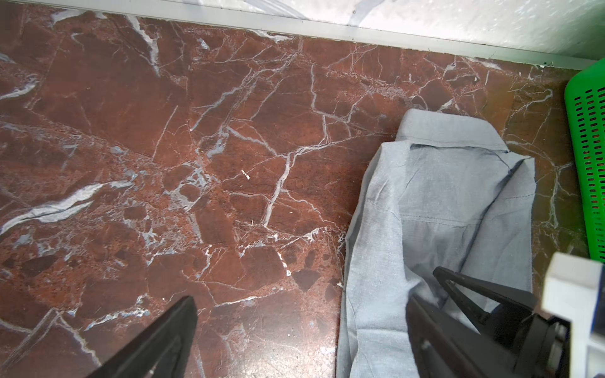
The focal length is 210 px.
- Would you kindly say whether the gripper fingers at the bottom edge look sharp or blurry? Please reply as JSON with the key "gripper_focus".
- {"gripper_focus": "blurry"}
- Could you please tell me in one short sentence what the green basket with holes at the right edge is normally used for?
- It is normally used for holding or carrying items.
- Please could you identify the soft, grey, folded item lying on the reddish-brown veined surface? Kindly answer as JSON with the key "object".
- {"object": "piece of cloth or clothing"}
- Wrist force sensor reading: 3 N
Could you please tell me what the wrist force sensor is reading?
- It reads 3 N.
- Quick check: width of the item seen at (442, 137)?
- 3.7 cm
